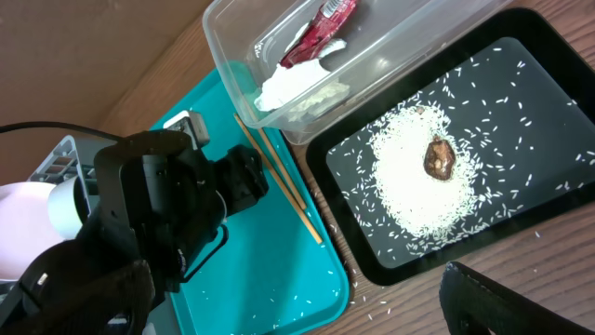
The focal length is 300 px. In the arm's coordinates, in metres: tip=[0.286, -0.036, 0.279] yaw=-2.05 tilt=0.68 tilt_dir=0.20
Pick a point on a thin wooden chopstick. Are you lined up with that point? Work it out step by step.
Thin wooden chopstick: at (292, 187)
Where the gripper would land if lowered vertically: (407, 217)
Error right in the picture ≈ -0.149 m
Error up in the picture ≈ 0.034 m
Picture right, in the arm's axes = (cos(yaw), sin(yaw)) = (cos(-2.05), sin(-2.05)) = (-0.461, -0.887)
Picture up, in the arm's axes = (-sin(yaw), cos(yaw)) = (0.887, -0.461)
Move = error right × picture right + error up × picture up = -0.149 × (-0.461, -0.887) + 0.034 × (0.887, -0.461) = (0.099, 0.116) m
New position = tip + move = (0.286, -0.036) + (0.099, 0.116) = (0.385, 0.080) m
Length of the move = √(0.099² + 0.116²) = 0.153 m
Lined up (within 0.02 m)? 0.153 ≥ 0.02, so no
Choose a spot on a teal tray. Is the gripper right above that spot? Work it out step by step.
Teal tray: at (270, 288)
Where the gripper would land if lowered vertically: (407, 217)
Error right in the picture ≈ -0.184 m
Error up in the picture ≈ -0.107 m
Picture right, in the arm's axes = (cos(yaw), sin(yaw)) = (cos(-2.05), sin(-2.05)) = (-0.461, -0.887)
Picture up, in the arm's axes = (-sin(yaw), cos(yaw)) = (0.887, -0.461)
Move = error right × picture right + error up × picture up = -0.184 × (-0.461, -0.887) + (-0.107) × (0.887, -0.461) = (-0.010, 0.213) m
New position = tip + move = (0.286, -0.036) + (-0.010, 0.213) = (0.276, 0.177) m
Length of the move = √((-0.010)² + 0.213²) = 0.213 m
Lined up (within 0.02 m)? 0.213 ≥ 0.02, so no
